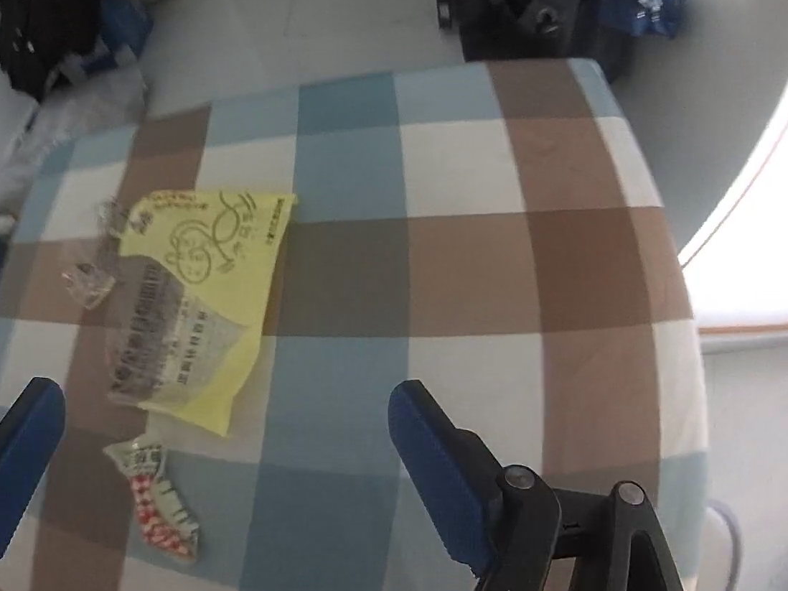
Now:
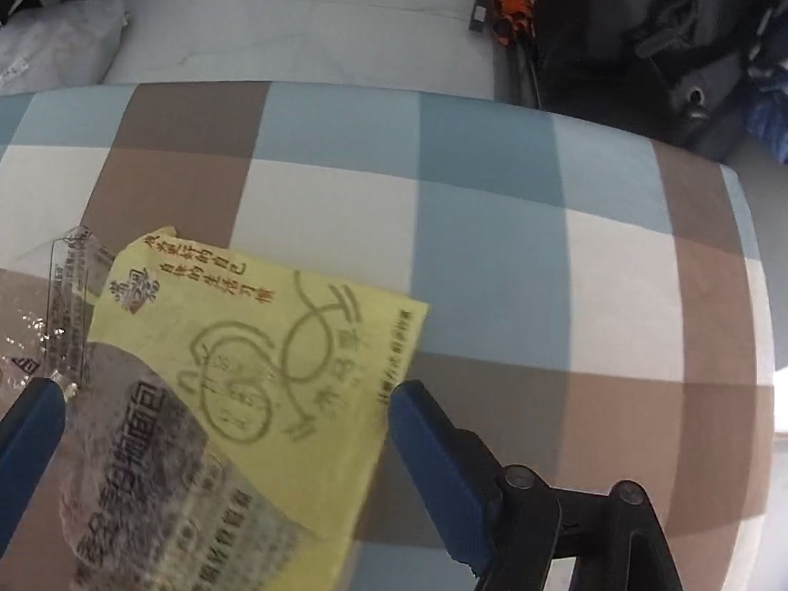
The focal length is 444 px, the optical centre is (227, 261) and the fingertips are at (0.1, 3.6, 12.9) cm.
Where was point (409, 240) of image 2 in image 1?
[292, 167]
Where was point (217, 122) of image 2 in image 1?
[185, 133]
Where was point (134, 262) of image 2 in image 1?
[140, 209]
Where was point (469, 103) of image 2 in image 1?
[338, 82]
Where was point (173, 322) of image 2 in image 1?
[160, 231]
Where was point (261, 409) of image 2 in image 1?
[206, 261]
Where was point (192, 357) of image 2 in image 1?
[171, 245]
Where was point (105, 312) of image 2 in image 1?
[127, 239]
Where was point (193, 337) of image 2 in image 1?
[170, 234]
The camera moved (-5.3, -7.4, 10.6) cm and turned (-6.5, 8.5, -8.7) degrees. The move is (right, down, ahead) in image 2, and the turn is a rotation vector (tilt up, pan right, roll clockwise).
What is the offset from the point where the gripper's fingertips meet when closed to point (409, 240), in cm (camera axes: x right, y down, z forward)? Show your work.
In image 1: (292, 167)
Lens distortion: small
With the camera's turn undone = (292, 167) rotated by (6.5, -8.5, 8.7) degrees = (244, 121)
Parallax in x = 244 − 409 = -165 px
Pixels from centre = 244 − 227 = 17 px
Depth = (focal length × move right − pixels from centre × move ahead) ÷ parallax = (444 × (-5.3) − 17 × 10.6) ÷ (-165) = (-2353.2 − 180.2) ÷ (-165) = -2533.4 ÷ (-165) = 15.4 cm
Right of the camera ≈ 6.7 cm
Down from the camera ≈ -0.7 cm
From the fingertips = (right, down, depth) − fingertips = (6.7, -0.7, 15.4) − (0.1, 3.6, 12.9) = (6.6, -4.3, 2.5) cm
Between the fingers? no
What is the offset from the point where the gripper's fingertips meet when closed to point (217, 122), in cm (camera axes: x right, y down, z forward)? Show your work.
In image 1: (185, 133)
Lens distortion: small
With the camera's turn undone = (185, 133) rotated by (6.5, -8.5, 8.7) degrees = (139, 62)
Parallax in x = 139 − 217 = -78 px
Pixels from centre = 139 − 227 = -88 px
Depth = (focal length × move right − pixels from centre × move ahead) ÷ parallax = (444 × (-5.3) − (-88) × 10.6) ÷ (-78) = (-2353.2 − (-932.8)) ÷ (-78) = -1420.4 ÷ (-78) = 18.2 cm
Right of the camera ≈ -0.4 cm
Down from the camera ≈ -5.9 cm
From the fingertips = (right, down, depth) − fingertips = (-0.4, -5.9, 18.2) − (0.1, 3.6, 12.9) = (-0.5, -9.5, 5.3) cm
Between the fingers? no
